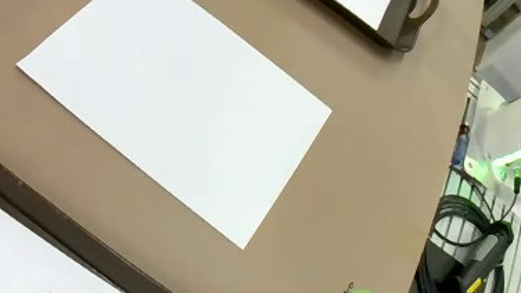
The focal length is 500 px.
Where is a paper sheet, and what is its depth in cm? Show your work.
Location: (194, 106)
Edges: (77, 12), (287, 181)
Span in the image = √((287 - 77)² + (181 - 12)²) = 270 px
Actual span ≈ 29.5 cm
Distance = focal length × actual span / span in the image = 500 × 29.5 / 270 = 54.6 cm
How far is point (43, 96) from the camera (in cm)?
48.6
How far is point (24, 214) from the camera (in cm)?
43.3
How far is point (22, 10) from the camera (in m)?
0.516
